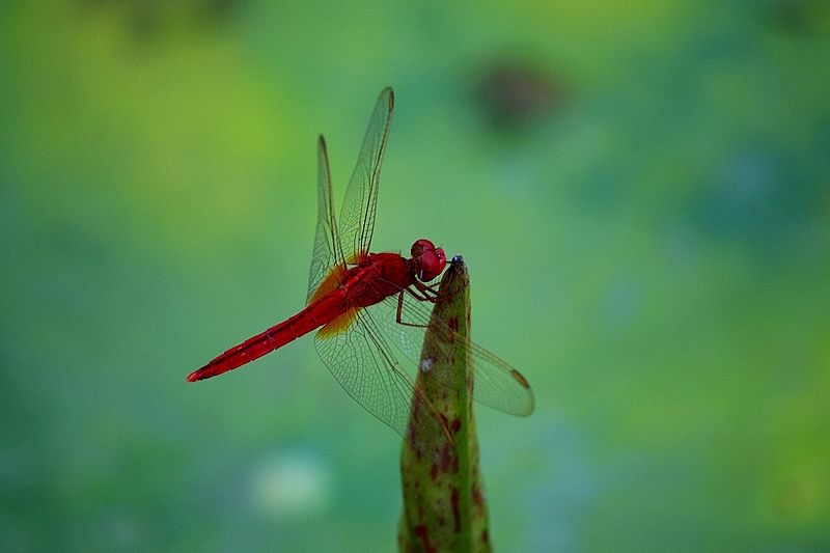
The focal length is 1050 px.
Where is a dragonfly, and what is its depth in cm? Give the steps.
Position in the image: (377, 312)
Edge pixels: (317, 141), (448, 468)
Size in pixels = √((448 - 317)² + (468 - 141)²) = 352 px
Real size ≈ 5.8 cm
Distance = focal length · real size / size in pixels = 1050 · 5.8 / 352 = 17.3 cm
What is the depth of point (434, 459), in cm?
13.7
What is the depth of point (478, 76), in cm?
21.5
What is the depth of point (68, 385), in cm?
18.5
